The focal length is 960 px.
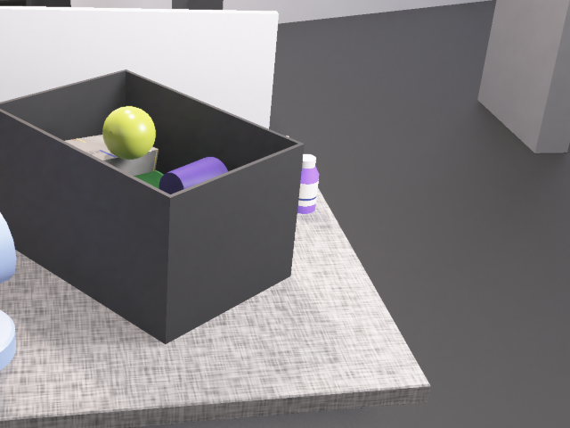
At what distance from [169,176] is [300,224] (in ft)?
1.02

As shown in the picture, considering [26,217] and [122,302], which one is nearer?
[122,302]

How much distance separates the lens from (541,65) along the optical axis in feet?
11.71

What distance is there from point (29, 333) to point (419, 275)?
1666 mm

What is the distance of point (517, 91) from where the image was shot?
3.76 metres

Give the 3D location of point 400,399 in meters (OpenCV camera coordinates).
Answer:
(0.150, 0.241, 1.246)

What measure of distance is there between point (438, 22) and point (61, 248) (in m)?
4.07

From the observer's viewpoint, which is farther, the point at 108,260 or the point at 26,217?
the point at 26,217

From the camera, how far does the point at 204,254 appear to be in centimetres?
126.9

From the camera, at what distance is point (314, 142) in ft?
11.68

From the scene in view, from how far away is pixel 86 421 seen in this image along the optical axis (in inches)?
45.20

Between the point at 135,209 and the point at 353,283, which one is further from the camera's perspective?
the point at 353,283

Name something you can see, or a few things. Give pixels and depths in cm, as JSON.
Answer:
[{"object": "bottle", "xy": [308, 185], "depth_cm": 161.6}]

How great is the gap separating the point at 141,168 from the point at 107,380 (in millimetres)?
397

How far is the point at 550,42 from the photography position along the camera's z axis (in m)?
3.50

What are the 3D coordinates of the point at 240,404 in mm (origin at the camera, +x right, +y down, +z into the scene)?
(-55, 237, 1190)

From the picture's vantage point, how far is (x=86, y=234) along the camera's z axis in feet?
4.32

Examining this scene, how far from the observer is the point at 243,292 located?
1.37 meters
